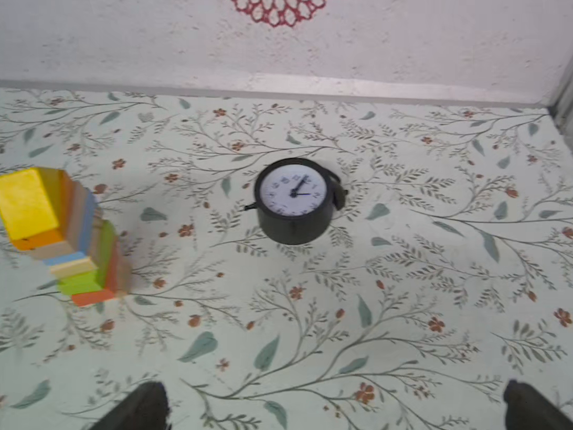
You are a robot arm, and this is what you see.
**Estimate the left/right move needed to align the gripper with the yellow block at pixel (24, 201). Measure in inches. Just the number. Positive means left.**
+8.5

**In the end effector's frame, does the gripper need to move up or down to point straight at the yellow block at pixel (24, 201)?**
down

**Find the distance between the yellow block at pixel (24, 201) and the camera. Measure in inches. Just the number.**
9.6

